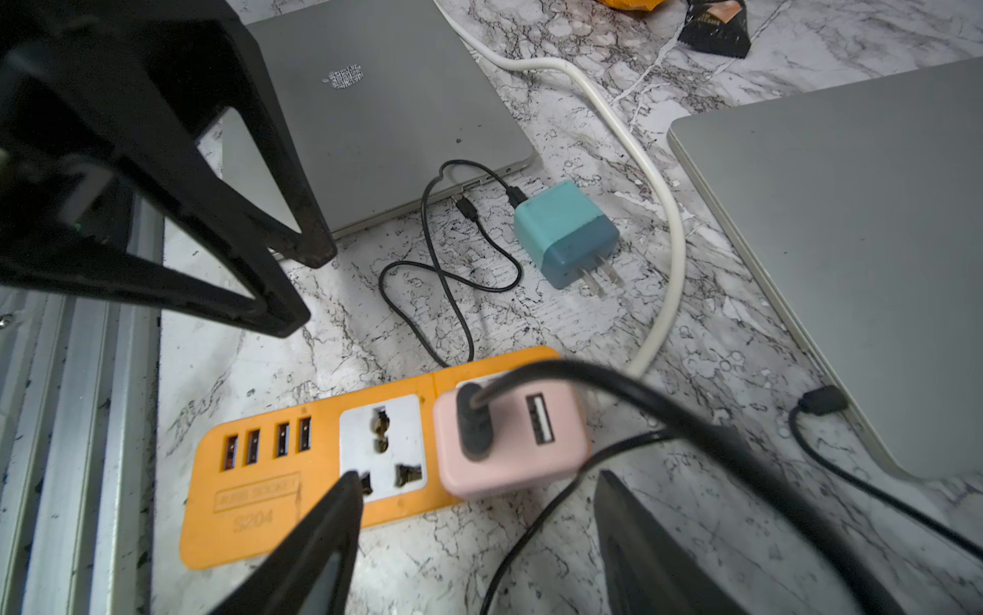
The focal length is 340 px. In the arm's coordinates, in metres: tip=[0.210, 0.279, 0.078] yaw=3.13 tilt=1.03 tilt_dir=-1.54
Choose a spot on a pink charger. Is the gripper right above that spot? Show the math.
Pink charger: pixel (511, 442)
Spot straight below the gripper: (482, 495)
Error right in the image: about 0.008 m
Error up in the image: about 0.011 m
Image right, in the arm's axes = (cos(yaw), sin(yaw)) = (cos(3.13), sin(3.13)) = (-1.000, 0.012)
Image up, in the arm's axes = (-sin(yaw), cos(yaw)) = (-0.012, -1.000)
Move = error right * image right + error up * image up = 0.008 * (-1.000, 0.012) + 0.011 * (-0.012, -1.000) = (-0.008, -0.011) m
New position = tip + move = (0.210, 0.279) + (-0.008, -0.011) = (0.202, 0.268) m
Distance to move = sqrt((-0.008)^2 + (-0.011)^2) = 0.014 m
Lined up (within 0.02 m)? 0.014 < 0.02, so yes
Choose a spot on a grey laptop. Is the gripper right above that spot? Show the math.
Grey laptop: pixel (852, 223)
Spot straight below the gripper: (482, 495)
Error right in the image: about 0.203 m
Error up in the image: about 0.129 m
Image right, in the arm's axes = (cos(yaw), sin(yaw)) = (cos(3.13), sin(3.13)) = (-1.000, 0.012)
Image up, in the arm's axes = (-sin(yaw), cos(yaw)) = (-0.012, -1.000)
Move = error right * image right + error up * image up = 0.203 * (-1.000, 0.012) + 0.129 * (-0.012, -1.000) = (-0.205, -0.127) m
New position = tip + move = (0.210, 0.279) + (-0.205, -0.127) = (0.005, 0.152) m
Distance to move = sqrt((-0.205)^2 + (-0.127)^2) = 0.241 m
Lined up (within 0.02 m)? 0.241 >= 0.02, so no
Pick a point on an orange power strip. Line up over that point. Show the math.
Orange power strip: pixel (318, 426)
Spot straight below the gripper: (482, 495)
Error right in the image: about -0.072 m
Error up in the image: about 0.026 m
Image right, in the arm's axes = (cos(yaw), sin(yaw)) = (cos(3.13), sin(3.13)) = (-1.000, 0.012)
Image up, in the arm's axes = (-sin(yaw), cos(yaw)) = (-0.012, -1.000)
Move = error right * image right + error up * image up = -0.072 * (-1.000, 0.012) + 0.026 * (-0.012, -1.000) = (0.072, -0.027) m
New position = tip + move = (0.210, 0.279) + (0.072, -0.027) = (0.282, 0.252) m
Distance to move = sqrt(0.072^2 + (-0.027)^2) = 0.077 m
Lined up to begin with (within 0.02 m)? 0.077 >= 0.02, so no
